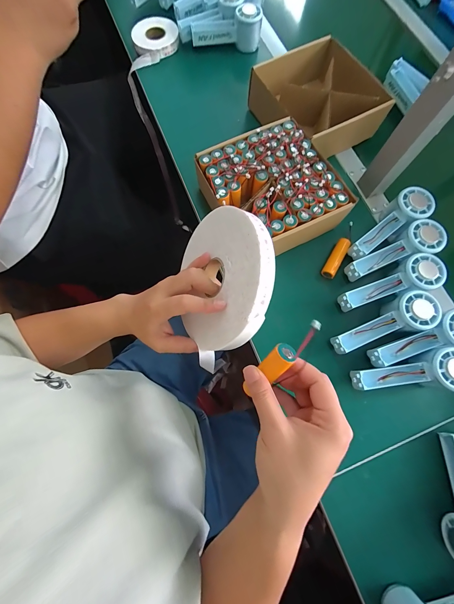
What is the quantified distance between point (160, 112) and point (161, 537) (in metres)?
0.811

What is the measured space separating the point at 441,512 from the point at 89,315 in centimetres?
56.1

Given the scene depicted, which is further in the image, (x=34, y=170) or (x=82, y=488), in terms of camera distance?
(x=34, y=170)

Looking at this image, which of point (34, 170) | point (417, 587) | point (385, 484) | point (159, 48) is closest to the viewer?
point (417, 587)

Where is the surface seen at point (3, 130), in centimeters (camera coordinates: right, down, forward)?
(-31.3, -24.0, 35.6)

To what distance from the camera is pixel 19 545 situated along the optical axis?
0.510 feet

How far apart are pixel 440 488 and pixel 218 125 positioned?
876mm

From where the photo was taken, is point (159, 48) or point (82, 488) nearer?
point (82, 488)

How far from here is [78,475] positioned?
21.2cm

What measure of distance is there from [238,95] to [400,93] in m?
0.357

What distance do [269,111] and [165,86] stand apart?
289mm

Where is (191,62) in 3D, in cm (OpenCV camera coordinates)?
(-8.3, -55.5, 58.7)

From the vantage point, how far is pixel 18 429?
204mm

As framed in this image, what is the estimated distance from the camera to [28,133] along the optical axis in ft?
1.232

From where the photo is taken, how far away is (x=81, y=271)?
59.9 cm

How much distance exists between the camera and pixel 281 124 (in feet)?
1.390

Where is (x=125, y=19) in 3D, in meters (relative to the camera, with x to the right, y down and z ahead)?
(-0.237, -0.658, 0.591)

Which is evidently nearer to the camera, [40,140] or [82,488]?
[82,488]

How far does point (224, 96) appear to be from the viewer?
638mm

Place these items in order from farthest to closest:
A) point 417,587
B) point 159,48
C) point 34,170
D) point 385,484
1. point 159,48
2. point 34,170
3. point 385,484
4. point 417,587

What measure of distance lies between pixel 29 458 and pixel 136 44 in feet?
2.537

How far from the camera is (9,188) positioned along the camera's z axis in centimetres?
38.1

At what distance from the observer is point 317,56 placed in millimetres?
508
